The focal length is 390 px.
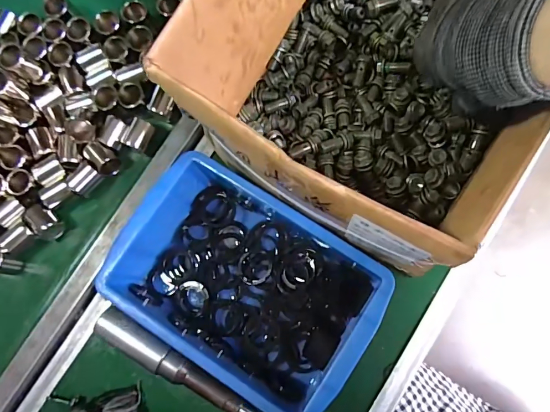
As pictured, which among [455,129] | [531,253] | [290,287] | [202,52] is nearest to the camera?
[202,52]

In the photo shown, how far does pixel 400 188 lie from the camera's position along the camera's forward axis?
29.6 cm

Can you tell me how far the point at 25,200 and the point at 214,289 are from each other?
0.200 m

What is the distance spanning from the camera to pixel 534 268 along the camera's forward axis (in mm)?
1043

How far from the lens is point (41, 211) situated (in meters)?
0.384

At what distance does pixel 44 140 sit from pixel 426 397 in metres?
0.479

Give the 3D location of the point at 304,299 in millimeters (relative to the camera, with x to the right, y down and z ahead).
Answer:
(28, 83, 334)

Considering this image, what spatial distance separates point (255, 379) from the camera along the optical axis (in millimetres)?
306

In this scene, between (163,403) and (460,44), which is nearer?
(460,44)

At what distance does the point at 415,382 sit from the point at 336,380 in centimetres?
19.6

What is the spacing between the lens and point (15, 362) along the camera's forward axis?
35.5cm

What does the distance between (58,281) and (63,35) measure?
24.0 centimetres

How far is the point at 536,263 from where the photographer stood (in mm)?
1042

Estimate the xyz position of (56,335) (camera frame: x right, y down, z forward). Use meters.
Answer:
(-0.195, 0.119, 0.362)

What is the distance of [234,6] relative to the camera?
0.282 m

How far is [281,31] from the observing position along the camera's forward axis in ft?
1.144

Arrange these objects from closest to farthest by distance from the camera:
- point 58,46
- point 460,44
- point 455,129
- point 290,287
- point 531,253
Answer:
point 460,44 < point 455,129 < point 290,287 < point 58,46 < point 531,253

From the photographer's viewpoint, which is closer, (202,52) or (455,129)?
(202,52)

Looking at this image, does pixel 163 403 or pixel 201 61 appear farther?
pixel 163 403

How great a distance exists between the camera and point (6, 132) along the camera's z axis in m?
0.407

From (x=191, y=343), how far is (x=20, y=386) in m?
0.168

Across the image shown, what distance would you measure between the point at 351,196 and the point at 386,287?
0.109m

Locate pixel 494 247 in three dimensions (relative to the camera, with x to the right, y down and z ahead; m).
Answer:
(0.636, 0.121, 1.065)
